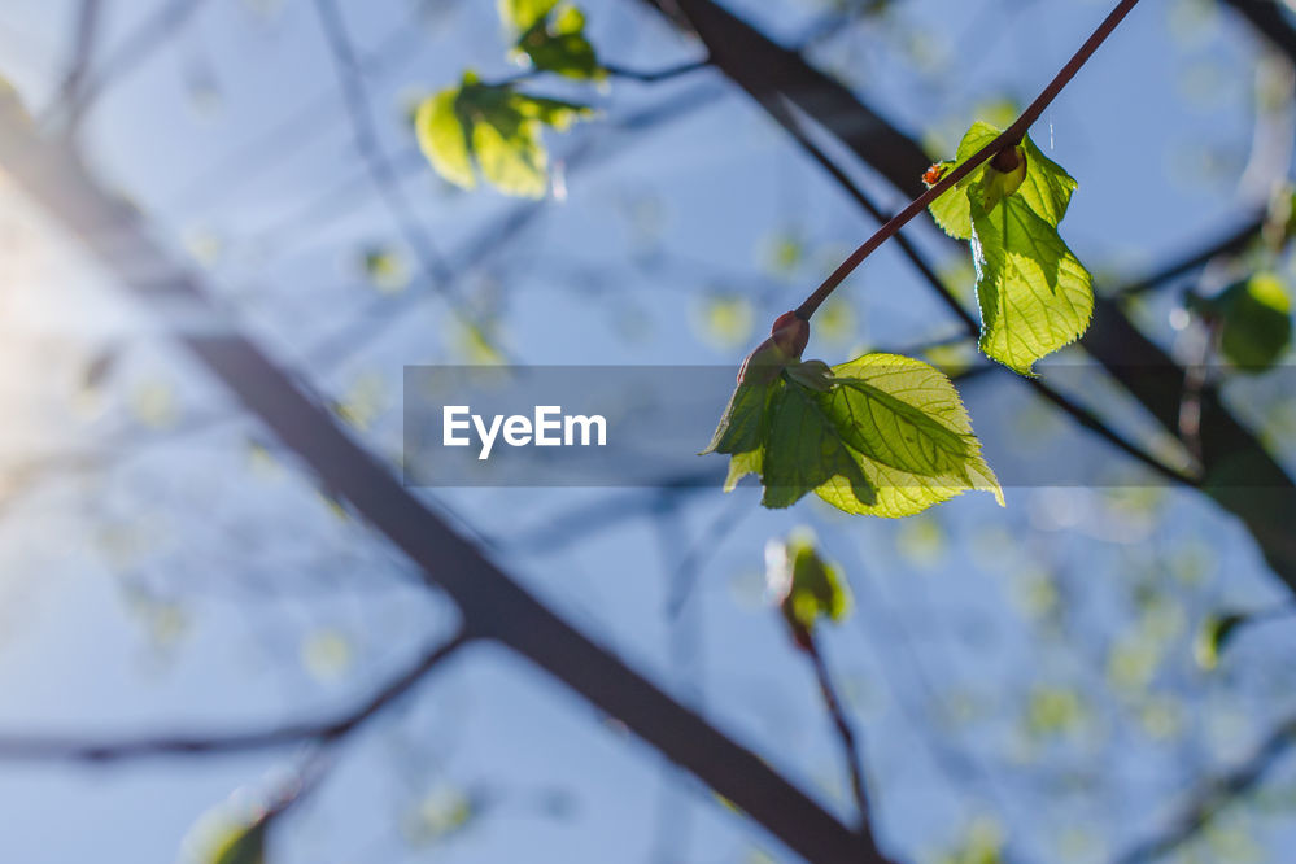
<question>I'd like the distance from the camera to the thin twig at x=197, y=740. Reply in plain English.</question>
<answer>246 mm or so.</answer>
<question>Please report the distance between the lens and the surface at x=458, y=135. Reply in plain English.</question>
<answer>I'd estimate 252 mm.</answer>
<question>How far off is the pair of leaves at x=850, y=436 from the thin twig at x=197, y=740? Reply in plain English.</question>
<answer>Approximately 169 mm.</answer>
